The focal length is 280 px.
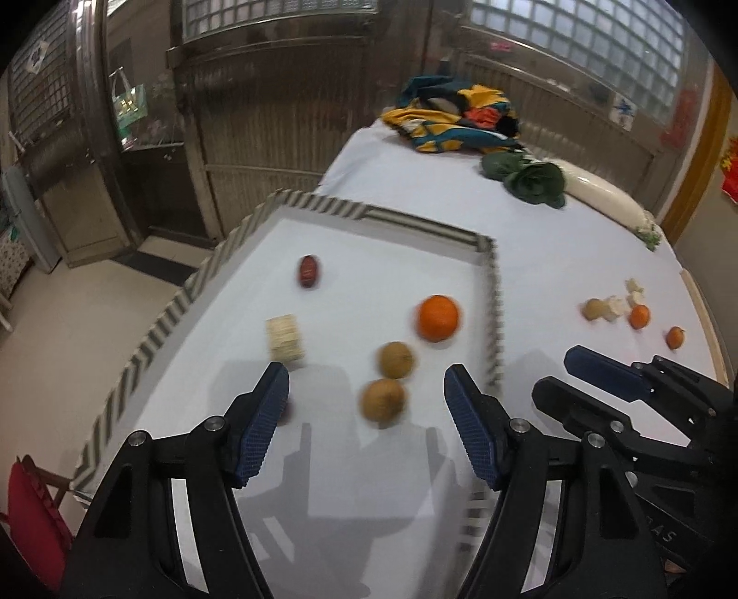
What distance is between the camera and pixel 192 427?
15.0cm

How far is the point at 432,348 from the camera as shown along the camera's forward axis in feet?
0.678

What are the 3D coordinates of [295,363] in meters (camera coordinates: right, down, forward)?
(-0.048, 0.044, 0.191)

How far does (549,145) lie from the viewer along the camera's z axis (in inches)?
21.40

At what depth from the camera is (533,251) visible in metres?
0.302

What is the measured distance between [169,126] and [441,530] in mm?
1462

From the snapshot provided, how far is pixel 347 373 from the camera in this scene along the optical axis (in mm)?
189

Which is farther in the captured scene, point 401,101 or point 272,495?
point 401,101

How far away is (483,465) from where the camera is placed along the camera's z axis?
0.070m

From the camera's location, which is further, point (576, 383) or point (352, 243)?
point (352, 243)

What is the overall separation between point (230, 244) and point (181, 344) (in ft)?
0.309

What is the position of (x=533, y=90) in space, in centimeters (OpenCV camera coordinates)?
(40.4, -50.7, 44.8)

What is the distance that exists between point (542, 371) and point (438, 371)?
9.6 centimetres

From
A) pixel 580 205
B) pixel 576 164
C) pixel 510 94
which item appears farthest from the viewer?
pixel 576 164

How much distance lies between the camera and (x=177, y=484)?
123 millimetres

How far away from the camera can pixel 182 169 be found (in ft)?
3.320

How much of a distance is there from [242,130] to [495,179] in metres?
0.781

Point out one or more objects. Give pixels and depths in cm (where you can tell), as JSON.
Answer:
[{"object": "white counter", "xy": [553, 276], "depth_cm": 27.7}, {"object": "colourful cloth", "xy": [455, 120], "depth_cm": 44.2}, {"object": "white radish", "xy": [604, 196]}, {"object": "red date", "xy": [309, 271], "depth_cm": 22.9}, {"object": "pale ridged chunk", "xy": [285, 335], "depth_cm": 17.3}, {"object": "bigger orange", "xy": [438, 317], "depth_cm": 19.3}]
